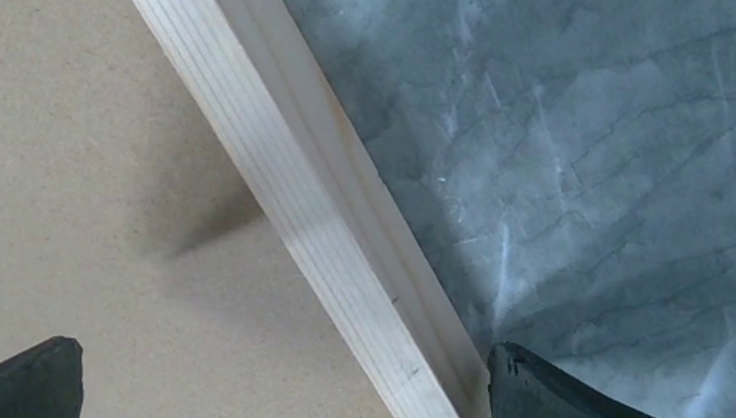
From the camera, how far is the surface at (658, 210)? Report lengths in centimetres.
13.0 cm
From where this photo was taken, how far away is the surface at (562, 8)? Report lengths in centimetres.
11.9 cm
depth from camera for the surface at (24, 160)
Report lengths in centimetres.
17.4 cm
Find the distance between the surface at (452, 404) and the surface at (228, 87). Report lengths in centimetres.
8.0 cm
